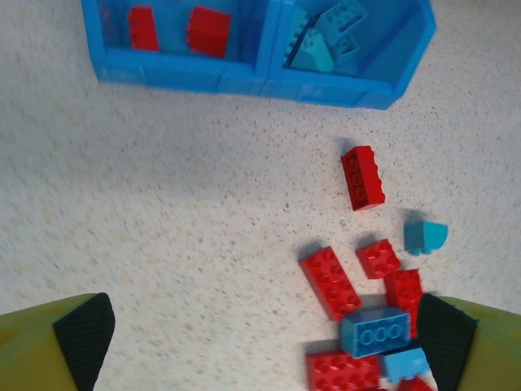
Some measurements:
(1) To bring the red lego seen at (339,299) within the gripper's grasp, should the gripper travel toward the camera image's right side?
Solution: yes
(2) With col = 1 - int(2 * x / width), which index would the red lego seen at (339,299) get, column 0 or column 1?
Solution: column 0
